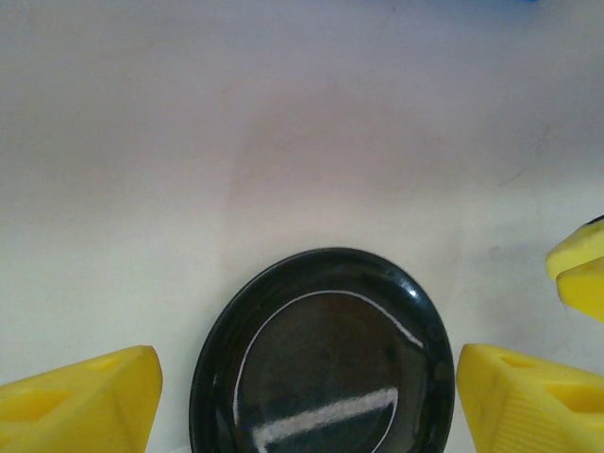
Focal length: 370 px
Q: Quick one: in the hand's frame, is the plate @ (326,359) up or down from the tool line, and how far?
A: down by 7.8cm
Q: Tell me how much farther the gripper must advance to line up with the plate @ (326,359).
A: 7.9cm
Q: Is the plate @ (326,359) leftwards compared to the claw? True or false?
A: false
